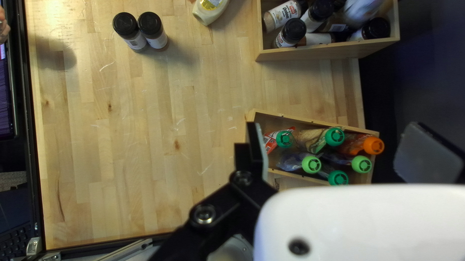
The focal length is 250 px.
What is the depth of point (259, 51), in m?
0.55
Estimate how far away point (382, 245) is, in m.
0.07
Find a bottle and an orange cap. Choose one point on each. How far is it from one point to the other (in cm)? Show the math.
Bottle: at (149, 21), depth ≈ 47.9 cm
Orange cap: at (373, 144), depth ≈ 45.0 cm
Offset in the image plane ≈ 46.7 cm
Depth offset = 47.9 − 45.0 = 2.9 cm
Distance = √(offset in the image plane² + depth offset²) = √(46.7² + 2.9²) = 46.8 cm
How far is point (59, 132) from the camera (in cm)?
56.8
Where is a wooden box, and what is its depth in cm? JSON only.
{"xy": [344, 50], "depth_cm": 55.6}
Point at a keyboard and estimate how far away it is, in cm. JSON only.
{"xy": [15, 237], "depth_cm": 55.8}
